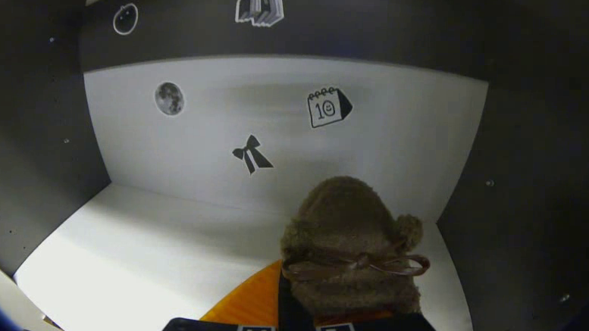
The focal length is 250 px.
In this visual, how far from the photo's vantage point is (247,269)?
213mm

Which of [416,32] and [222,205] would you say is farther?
[222,205]

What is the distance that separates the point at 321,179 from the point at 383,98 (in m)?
0.11

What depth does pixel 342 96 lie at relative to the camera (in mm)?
204

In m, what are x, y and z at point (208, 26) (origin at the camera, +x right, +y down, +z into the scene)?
(-0.080, -0.145, 0.180)

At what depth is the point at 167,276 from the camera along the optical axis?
0.19 meters

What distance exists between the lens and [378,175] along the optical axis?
24.3 centimetres

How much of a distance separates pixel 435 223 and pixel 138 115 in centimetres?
40.0

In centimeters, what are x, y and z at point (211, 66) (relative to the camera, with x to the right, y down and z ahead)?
(-7.8, -10.5, 20.1)

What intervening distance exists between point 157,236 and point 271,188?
0.15 metres

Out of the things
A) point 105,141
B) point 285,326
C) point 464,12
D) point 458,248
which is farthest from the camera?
point 105,141

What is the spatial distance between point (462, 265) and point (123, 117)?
17.20 inches

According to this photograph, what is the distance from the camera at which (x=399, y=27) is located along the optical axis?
0.16 m

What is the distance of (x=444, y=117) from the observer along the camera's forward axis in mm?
199

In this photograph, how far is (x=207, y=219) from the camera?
0.27m

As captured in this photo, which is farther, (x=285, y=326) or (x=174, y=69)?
(x=174, y=69)

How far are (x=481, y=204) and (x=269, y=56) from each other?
256mm

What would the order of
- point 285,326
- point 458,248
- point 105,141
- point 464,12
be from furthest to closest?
point 105,141 > point 458,248 > point 464,12 > point 285,326

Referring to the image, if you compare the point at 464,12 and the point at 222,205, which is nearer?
the point at 464,12

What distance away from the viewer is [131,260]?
195 mm

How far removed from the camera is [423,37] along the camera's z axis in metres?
0.16

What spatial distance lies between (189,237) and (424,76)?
304 millimetres

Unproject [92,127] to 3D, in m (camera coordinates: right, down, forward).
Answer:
(-0.292, -0.056, 0.256)
